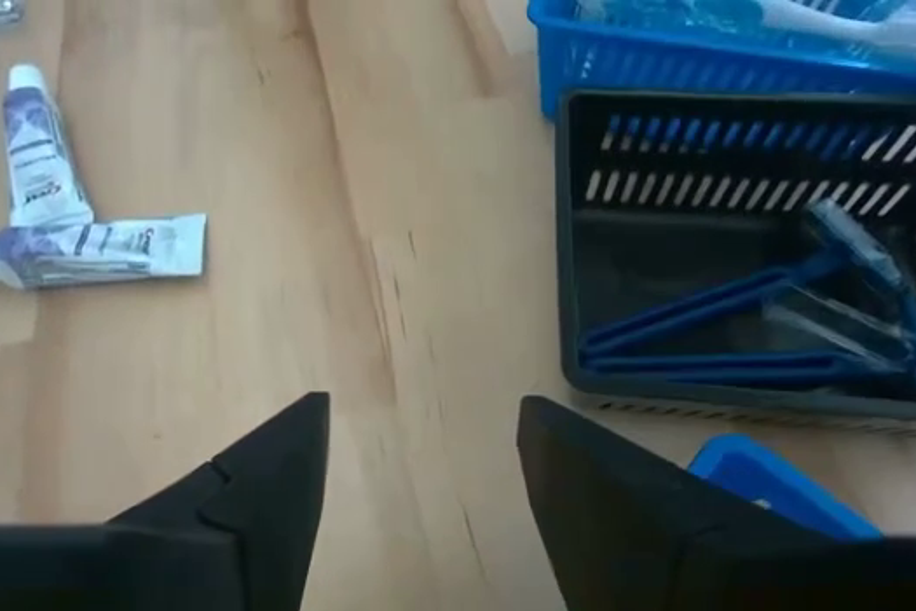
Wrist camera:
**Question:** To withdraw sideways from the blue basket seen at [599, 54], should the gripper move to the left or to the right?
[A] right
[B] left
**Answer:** B

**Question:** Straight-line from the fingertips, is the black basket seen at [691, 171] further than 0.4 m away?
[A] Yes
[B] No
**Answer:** B

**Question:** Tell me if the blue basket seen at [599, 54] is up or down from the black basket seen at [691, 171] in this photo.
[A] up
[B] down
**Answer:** A

